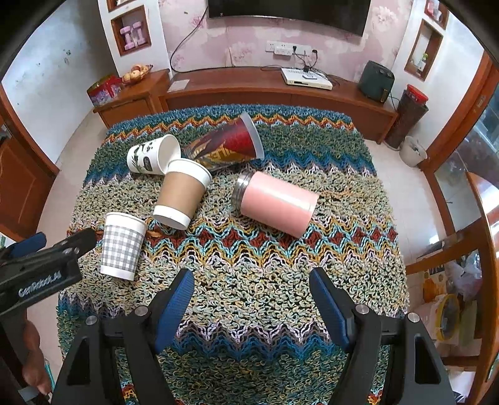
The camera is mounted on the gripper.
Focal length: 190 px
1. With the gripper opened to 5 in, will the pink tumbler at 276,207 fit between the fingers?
yes
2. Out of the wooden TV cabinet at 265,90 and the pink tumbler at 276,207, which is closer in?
the pink tumbler
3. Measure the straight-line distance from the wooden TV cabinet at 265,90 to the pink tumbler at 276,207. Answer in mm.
1104 mm
